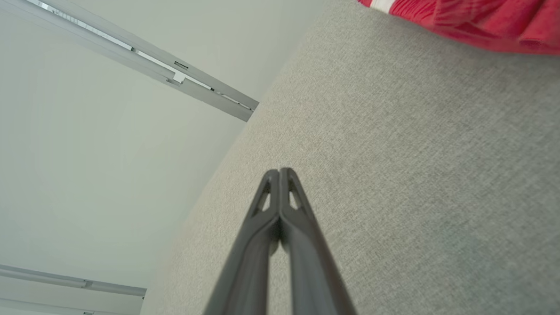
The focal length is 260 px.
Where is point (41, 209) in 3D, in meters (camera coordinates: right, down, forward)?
(-0.780, 0.170, 0.816)

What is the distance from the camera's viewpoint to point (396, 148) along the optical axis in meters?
0.17

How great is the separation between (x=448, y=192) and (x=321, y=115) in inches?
5.23

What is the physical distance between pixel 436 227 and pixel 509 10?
0.10 metres

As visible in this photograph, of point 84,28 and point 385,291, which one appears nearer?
point 385,291

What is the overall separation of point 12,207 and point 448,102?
116.7 centimetres

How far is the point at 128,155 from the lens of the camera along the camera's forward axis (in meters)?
0.77

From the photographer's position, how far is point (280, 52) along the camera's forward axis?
694 millimetres

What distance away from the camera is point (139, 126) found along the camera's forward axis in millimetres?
732

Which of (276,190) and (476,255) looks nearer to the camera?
(276,190)

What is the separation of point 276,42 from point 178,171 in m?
0.50

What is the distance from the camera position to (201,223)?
426 mm

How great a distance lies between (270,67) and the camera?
2.345 feet

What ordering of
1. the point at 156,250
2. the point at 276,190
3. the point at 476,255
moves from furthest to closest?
the point at 156,250
the point at 476,255
the point at 276,190

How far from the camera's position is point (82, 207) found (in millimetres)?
846

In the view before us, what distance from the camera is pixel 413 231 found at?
147 millimetres

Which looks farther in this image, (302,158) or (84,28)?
(84,28)

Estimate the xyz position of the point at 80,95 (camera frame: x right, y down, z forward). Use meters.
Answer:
(-0.512, -0.161, 0.649)

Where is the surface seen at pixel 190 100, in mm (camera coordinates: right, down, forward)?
(-248, -158, 720)

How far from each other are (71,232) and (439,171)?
3.770 feet

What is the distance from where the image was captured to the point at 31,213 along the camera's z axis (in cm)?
81.6

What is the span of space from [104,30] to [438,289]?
75.4 cm

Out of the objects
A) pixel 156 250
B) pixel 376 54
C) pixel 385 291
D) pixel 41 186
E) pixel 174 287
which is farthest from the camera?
pixel 156 250
